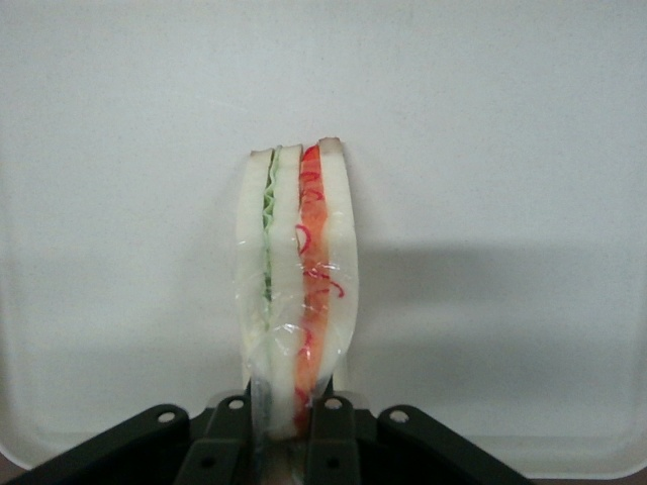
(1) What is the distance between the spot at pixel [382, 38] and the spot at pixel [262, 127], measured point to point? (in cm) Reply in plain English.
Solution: The 3D distance between the spot at pixel [382, 38] and the spot at pixel [262, 127] comes to 7.4 cm.
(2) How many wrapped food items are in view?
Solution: Just one.
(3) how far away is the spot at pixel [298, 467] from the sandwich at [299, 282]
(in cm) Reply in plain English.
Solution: The Euclidean distance from the sandwich at [299, 282] to the spot at pixel [298, 467] measures 5.9 cm.
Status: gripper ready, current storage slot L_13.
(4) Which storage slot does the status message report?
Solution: Slot L_13.
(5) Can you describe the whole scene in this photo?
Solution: A triangular-cut sandwich in clear plastic wrap is at the black fingers of a gripper, with its layered filling facing the camera. Behind it is a plain white tray or bin with rounded corners, and a soft shadow falls to the right.
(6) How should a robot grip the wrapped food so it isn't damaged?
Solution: Hold it gently with light pressure, so the soft bread and filling aren't squashed.
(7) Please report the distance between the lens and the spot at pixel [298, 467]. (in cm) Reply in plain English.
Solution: The camera is separated from the spot at pixel [298, 467] by 11.4 cm.
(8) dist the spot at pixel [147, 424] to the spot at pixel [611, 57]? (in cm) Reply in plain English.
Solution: A straight line from the spot at pixel [147, 424] to the spot at pixel [611, 57] would be 25.2 cm long.
